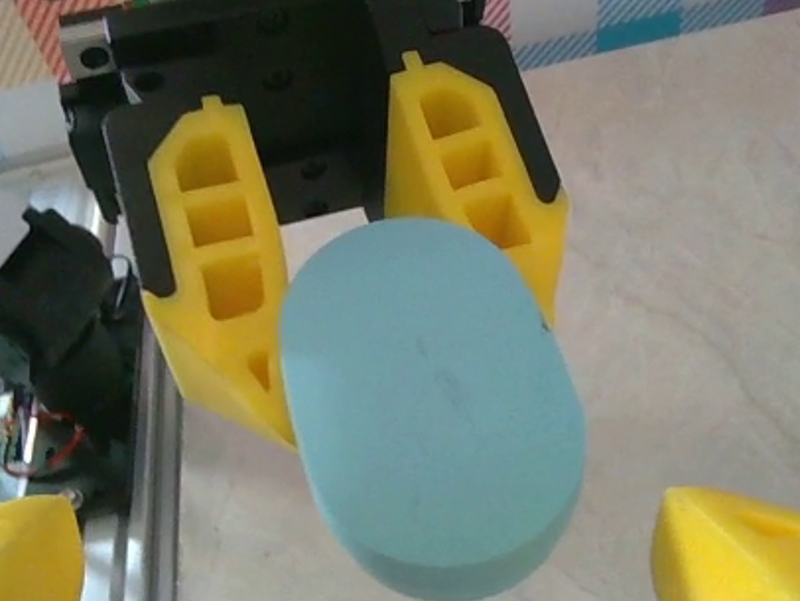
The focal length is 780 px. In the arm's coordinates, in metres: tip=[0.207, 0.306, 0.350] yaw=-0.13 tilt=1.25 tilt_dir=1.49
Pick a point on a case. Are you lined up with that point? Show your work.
Case: pixel (430, 408)
Spot straight below the gripper: (370, 556)
Error right in the picture: about 0.009 m
Error up in the picture: about 0.019 m
Picture right, in the arm's axes = (cos(yaw), sin(yaw)) = (cos(-0.13), sin(-0.13)) = (0.992, -0.130)
Picture up, in the arm's axes = (-sin(yaw), cos(yaw)) = (0.130, 0.992)
Move = error right * picture right + error up * picture up = 0.009 * (0.992, -0.130) + 0.019 * (0.130, 0.992) = (0.011, 0.018) m
Target = tip + move = (0.207, 0.306) + (0.011, 0.018) = (0.218, 0.324) m
Distance to move = sqrt(0.011^2 + 0.018^2) = 0.021 m
Lined up (within 0.02 m)? 0.021 >= 0.02, so no
